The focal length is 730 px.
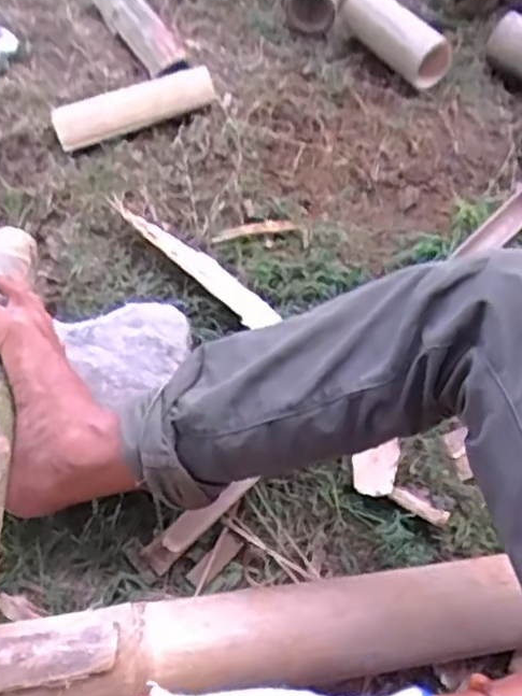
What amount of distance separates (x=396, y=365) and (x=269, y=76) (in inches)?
24.13

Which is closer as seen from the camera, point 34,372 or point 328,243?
point 34,372

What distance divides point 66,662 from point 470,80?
86.5 cm

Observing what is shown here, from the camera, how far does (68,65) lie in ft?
3.368

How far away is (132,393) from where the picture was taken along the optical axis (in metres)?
0.756

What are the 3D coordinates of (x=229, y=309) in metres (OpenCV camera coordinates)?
(-0.034, -0.041, 0.826)

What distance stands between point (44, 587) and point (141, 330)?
11.08 inches

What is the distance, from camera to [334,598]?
60.0cm

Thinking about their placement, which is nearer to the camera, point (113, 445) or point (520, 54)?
point (113, 445)

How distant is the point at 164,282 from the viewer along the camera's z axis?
0.856 m

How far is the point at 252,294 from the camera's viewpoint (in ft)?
2.764

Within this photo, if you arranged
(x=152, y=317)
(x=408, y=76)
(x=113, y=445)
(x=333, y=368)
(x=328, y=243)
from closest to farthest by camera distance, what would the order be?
(x=333, y=368) → (x=113, y=445) → (x=152, y=317) → (x=328, y=243) → (x=408, y=76)

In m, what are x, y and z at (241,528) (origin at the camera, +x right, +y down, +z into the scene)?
(-0.021, 0.193, 0.758)

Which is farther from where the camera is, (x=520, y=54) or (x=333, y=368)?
(x=520, y=54)

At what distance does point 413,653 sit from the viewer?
60.3 cm

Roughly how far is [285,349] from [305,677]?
0.900 ft

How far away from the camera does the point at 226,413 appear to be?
0.587 m

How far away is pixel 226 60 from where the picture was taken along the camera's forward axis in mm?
1030

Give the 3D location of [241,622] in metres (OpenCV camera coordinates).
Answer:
(-0.016, 0.228, 0.581)

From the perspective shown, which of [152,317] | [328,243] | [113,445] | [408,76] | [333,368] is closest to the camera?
[333,368]

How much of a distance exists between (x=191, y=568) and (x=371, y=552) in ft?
0.623

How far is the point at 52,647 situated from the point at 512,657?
419 mm

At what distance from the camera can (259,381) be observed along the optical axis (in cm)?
58.7
